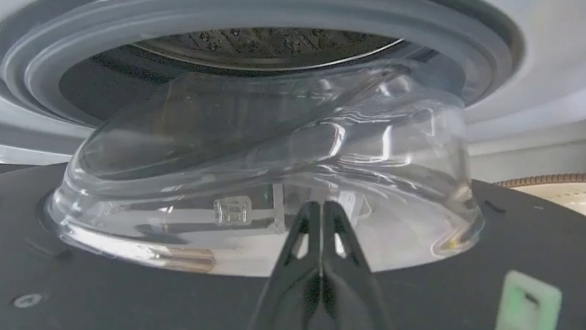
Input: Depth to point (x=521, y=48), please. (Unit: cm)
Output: 16.8 cm
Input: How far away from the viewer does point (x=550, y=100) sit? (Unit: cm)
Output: 25.1 cm
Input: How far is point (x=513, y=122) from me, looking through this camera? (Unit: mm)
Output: 310 mm
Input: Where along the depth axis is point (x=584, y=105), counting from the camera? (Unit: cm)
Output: 23.9 cm
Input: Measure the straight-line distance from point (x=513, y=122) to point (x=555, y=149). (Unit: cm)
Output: 20.0 cm
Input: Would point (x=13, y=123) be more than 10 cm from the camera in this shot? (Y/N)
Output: Y
